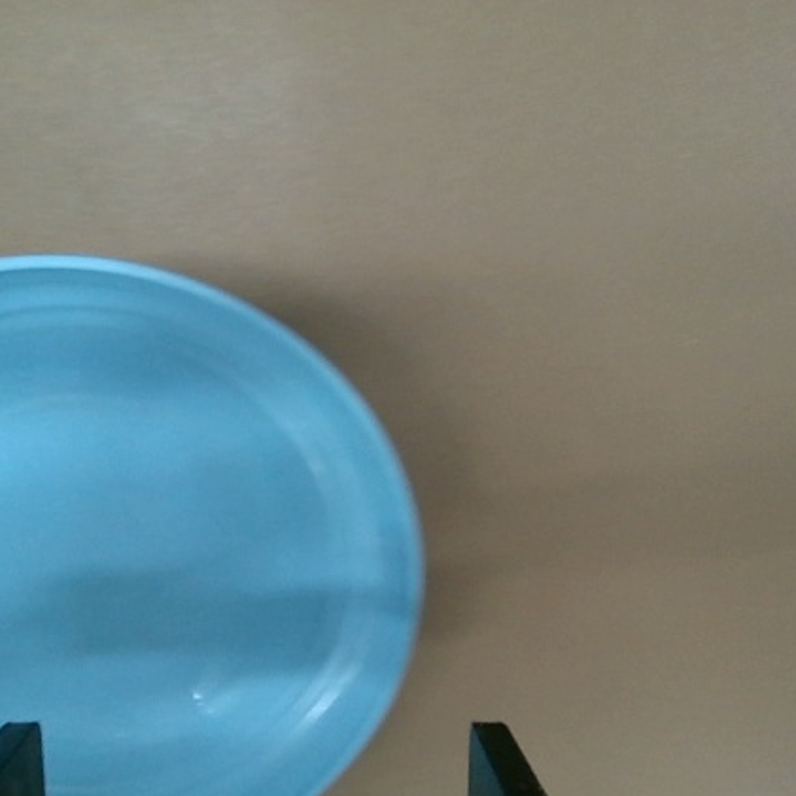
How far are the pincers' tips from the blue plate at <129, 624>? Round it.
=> approximately 8 centimeters
